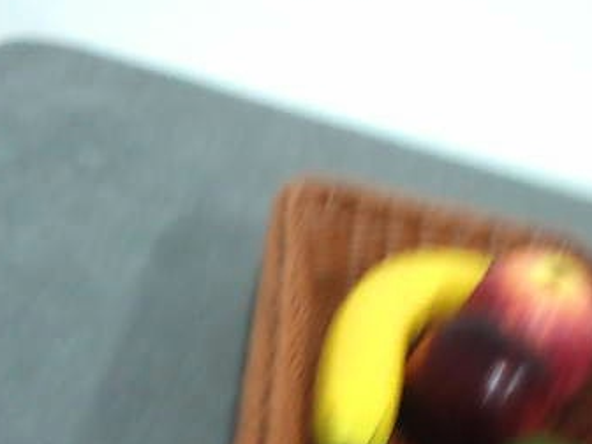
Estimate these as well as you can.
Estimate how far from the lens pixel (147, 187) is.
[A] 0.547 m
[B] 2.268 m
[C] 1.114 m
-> A
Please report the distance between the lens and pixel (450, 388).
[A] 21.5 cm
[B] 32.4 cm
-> B
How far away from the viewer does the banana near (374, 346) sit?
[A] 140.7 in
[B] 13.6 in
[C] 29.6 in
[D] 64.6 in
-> B
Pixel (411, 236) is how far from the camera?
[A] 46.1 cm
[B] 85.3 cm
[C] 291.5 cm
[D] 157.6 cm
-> A
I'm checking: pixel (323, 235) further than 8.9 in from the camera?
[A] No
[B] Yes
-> B
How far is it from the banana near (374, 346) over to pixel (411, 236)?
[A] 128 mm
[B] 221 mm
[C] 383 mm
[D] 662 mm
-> A
